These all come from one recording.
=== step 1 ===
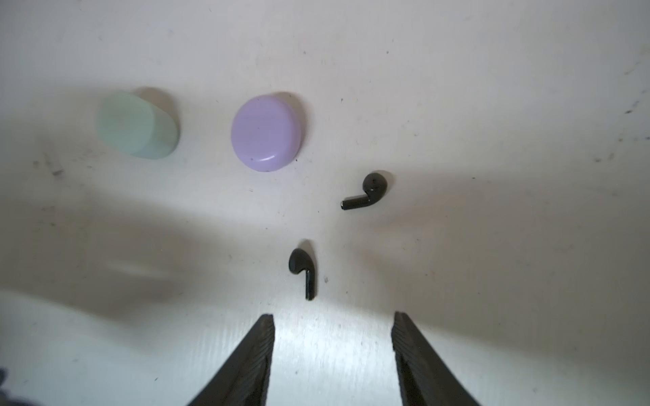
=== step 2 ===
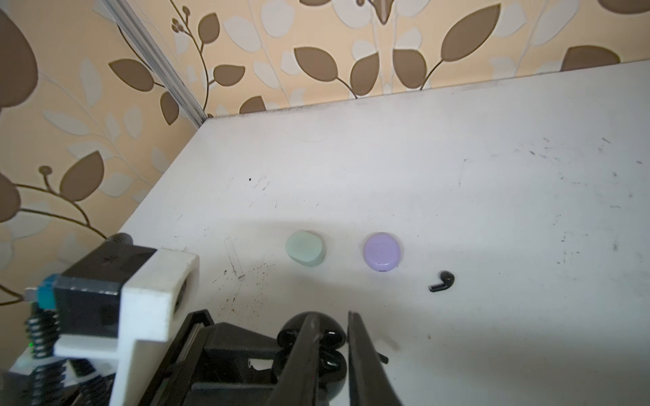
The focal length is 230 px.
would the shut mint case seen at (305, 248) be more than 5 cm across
Yes
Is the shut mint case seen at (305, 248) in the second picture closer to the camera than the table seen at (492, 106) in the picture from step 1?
No
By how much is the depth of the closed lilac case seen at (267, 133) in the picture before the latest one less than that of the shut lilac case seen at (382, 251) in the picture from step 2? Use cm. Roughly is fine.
15 cm
